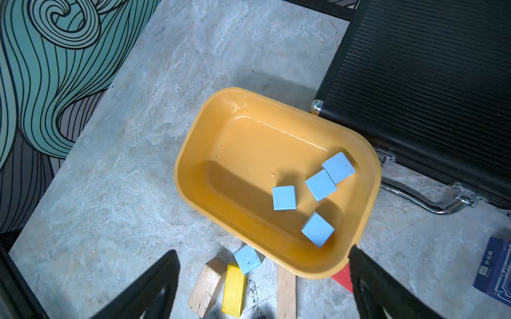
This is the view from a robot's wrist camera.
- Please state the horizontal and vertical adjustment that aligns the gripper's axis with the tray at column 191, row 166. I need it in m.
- Left by 0.107 m, then down by 0.046 m
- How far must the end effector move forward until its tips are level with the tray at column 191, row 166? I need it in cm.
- 17.7 cm
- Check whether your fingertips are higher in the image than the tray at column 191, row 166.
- No
